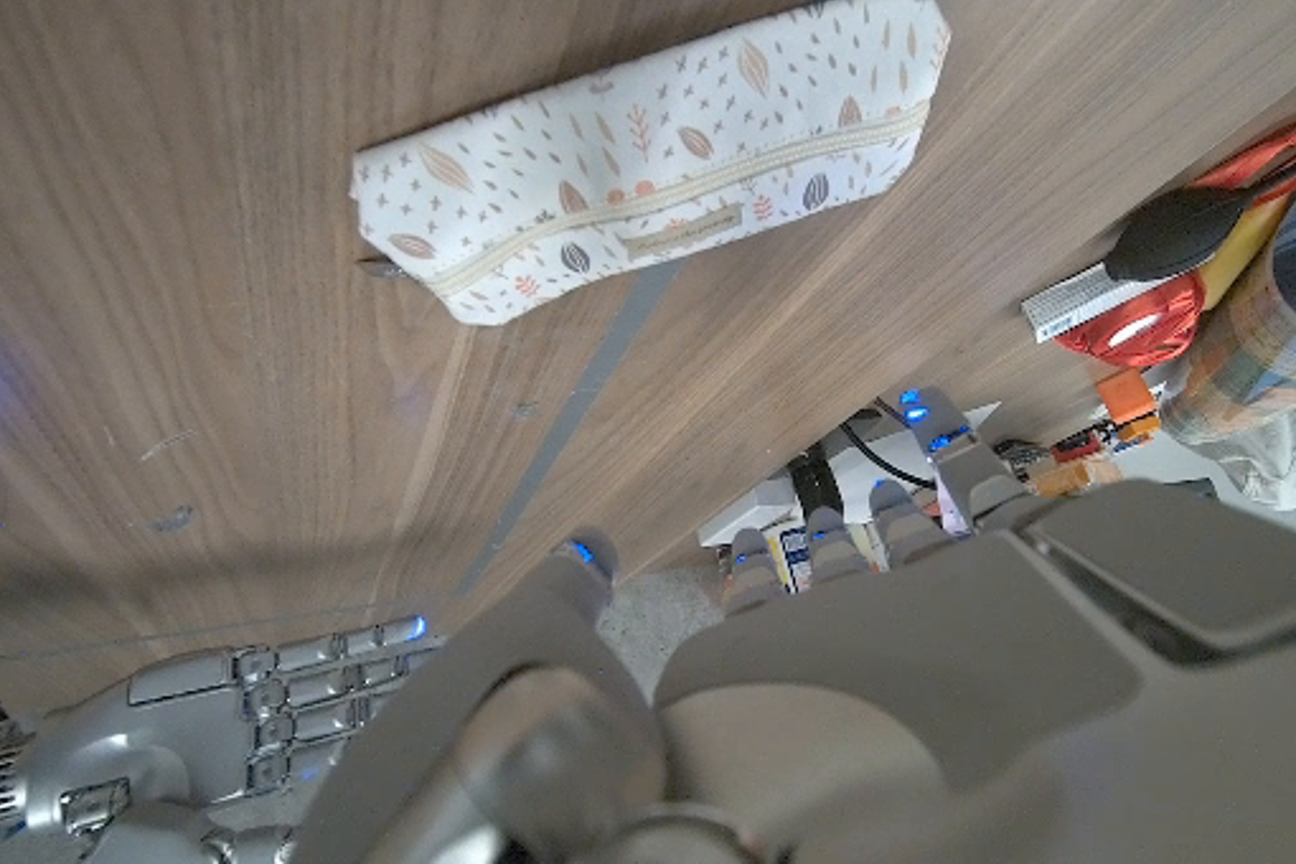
Q: Looking at the picture, what's the actual width of the pen bag? [millimetres] Digits only.
A: 80
Q: Need to know how long the pen bag is before moving on. [millimetres] Digits only.
A: 201
